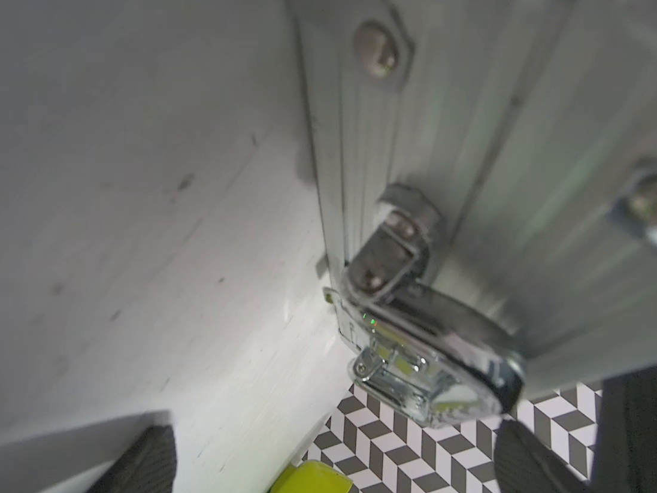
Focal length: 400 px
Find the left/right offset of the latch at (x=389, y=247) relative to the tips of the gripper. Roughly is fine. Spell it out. right: fourteen millimetres
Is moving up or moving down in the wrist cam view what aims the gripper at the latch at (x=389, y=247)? up
